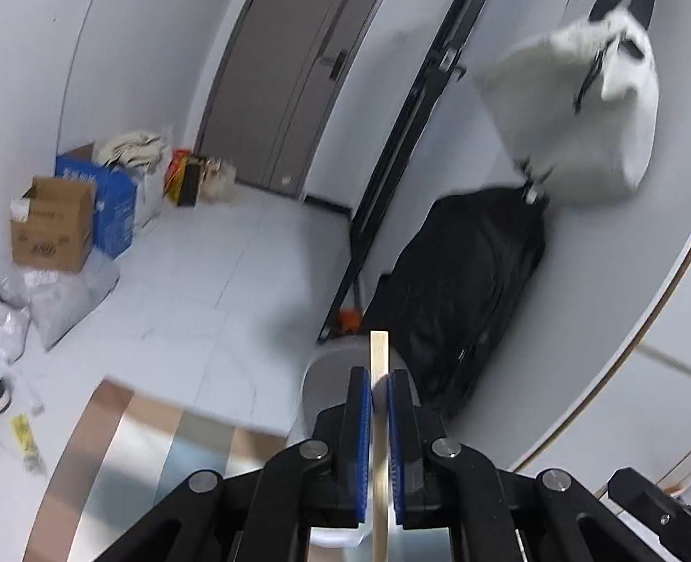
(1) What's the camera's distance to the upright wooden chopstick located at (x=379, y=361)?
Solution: About 11.7 cm
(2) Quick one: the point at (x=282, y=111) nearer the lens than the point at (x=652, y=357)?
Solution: No
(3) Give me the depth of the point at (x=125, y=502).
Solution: About 23.3 cm
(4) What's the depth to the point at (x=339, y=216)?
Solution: About 248.3 cm
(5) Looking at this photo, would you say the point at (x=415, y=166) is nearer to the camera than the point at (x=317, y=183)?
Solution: Yes
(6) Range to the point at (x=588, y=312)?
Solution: About 36.0 cm
